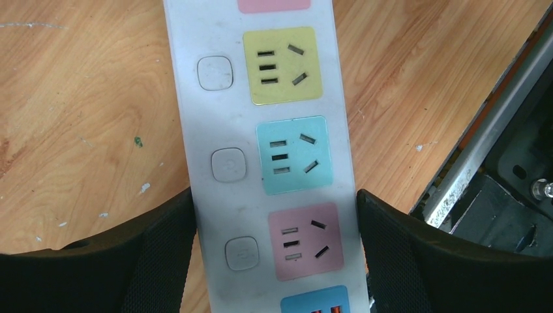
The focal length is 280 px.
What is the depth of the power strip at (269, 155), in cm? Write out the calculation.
Real span ~ 7.4 cm
Endpoints: (188, 166), (349, 145)
Span in the image = sqrt((349 - 188)**2 + (166 - 145)**2) = 162 px
Depth = focal length * real span / span in the image = 280 * 7.4 / 162 = 12.8 cm
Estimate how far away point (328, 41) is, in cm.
13.1
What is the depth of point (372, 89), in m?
0.17
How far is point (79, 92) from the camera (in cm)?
14.8
